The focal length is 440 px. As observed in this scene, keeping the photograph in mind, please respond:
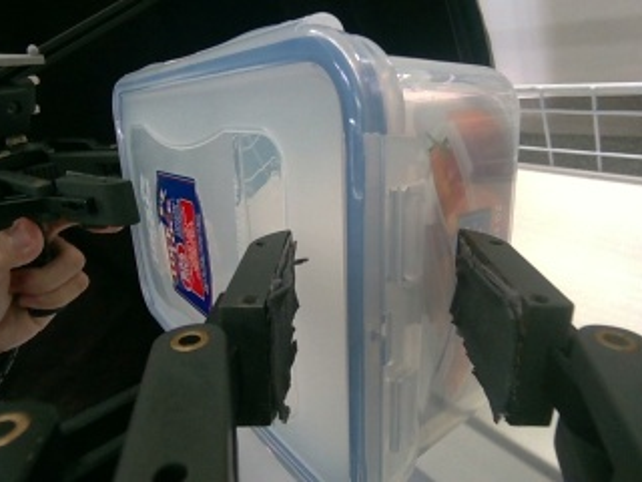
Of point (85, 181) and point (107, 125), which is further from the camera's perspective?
point (107, 125)

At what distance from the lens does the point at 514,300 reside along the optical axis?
0.073 m

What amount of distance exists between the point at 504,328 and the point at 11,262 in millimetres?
290

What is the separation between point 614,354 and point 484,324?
2.5cm

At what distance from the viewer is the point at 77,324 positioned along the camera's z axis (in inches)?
47.11

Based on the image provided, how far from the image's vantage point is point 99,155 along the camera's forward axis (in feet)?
0.918

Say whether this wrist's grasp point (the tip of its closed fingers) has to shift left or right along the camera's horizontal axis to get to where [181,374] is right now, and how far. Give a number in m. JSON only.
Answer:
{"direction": "left", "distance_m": 0.033}

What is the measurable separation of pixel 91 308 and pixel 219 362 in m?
1.319

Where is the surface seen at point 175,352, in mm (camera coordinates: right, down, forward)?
(-21, 17, 65)

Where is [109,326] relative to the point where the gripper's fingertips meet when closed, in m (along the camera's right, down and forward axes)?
(-0.610, 0.235, 1.142)

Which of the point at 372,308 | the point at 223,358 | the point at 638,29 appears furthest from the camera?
the point at 638,29

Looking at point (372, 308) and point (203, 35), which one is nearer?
point (372, 308)

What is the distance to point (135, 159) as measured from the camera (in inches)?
9.71

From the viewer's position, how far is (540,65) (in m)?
1.624

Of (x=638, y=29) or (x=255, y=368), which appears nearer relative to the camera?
(x=255, y=368)

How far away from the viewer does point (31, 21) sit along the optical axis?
959mm

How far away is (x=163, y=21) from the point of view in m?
1.112

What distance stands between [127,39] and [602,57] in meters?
1.508

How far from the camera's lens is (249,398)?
0.247 ft

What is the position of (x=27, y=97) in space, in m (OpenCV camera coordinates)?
(-0.185, -0.091, 0.281)

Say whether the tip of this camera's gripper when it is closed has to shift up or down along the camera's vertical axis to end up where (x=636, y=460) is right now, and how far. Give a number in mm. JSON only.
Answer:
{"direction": "down", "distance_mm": 18}

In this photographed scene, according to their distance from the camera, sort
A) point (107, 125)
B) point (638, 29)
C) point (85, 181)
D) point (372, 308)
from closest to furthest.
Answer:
1. point (372, 308)
2. point (85, 181)
3. point (107, 125)
4. point (638, 29)

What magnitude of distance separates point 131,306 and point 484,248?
4.409 ft

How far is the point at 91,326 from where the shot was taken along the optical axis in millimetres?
1222

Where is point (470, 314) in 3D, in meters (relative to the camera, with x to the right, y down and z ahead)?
(0.032, 0.015, 0.091)

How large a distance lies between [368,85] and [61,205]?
20.6 cm

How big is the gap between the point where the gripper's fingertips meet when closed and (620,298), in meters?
0.372
